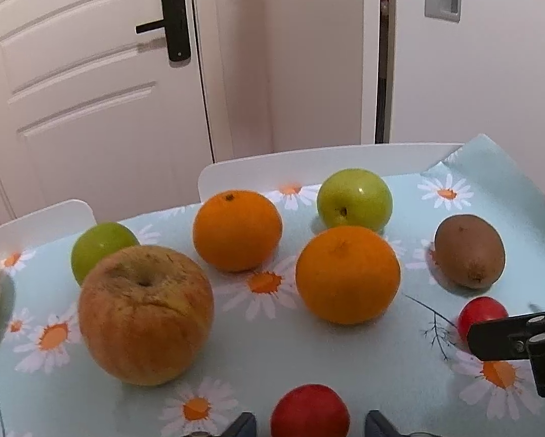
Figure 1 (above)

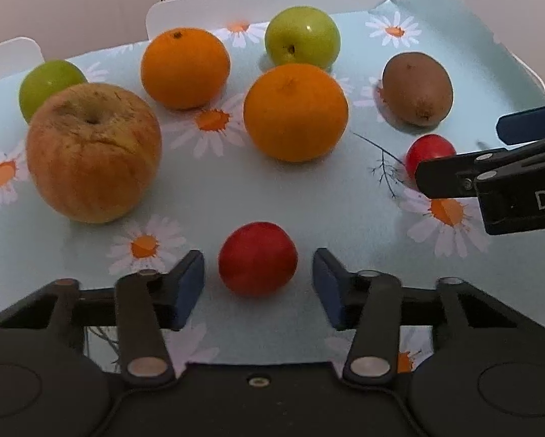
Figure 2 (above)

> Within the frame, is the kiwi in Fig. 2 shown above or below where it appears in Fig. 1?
Above
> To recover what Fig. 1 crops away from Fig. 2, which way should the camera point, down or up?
Down
